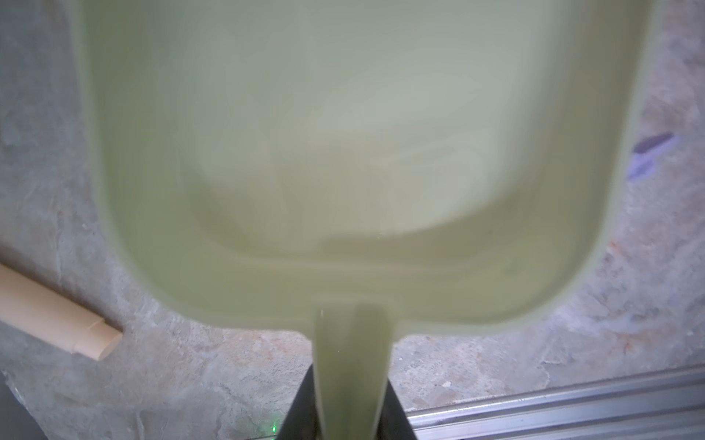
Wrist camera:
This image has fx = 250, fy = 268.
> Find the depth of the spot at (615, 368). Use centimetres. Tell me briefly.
The scene depth at the spot at (615, 368) is 23.3 centimetres.
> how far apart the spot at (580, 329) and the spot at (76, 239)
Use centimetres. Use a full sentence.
Taking depth into account, the spot at (580, 329) and the spot at (76, 239) are 45.7 centimetres apart.
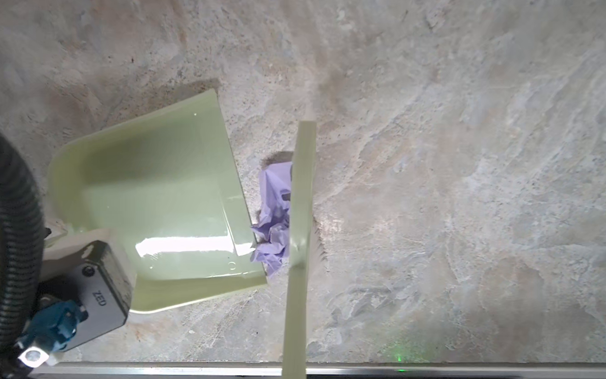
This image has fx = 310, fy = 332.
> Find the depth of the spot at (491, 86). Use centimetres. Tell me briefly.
The scene depth at the spot at (491, 86) is 19.5 centimetres.
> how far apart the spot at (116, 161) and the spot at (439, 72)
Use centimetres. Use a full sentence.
Taking depth into account, the spot at (116, 161) and the spot at (439, 72) are 21.2 centimetres apart.
